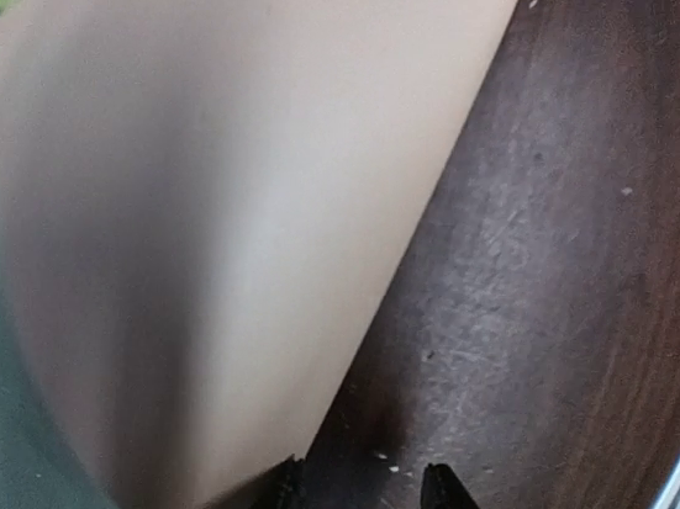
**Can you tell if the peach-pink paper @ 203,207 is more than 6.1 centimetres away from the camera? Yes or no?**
Yes

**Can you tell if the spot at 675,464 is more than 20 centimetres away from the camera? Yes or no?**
No

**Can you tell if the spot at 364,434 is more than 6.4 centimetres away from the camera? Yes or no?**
Yes

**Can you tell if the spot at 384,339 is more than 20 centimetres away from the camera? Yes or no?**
No

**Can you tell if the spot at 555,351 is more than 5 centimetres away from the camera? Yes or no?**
Yes

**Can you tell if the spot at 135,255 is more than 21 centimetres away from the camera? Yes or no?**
No

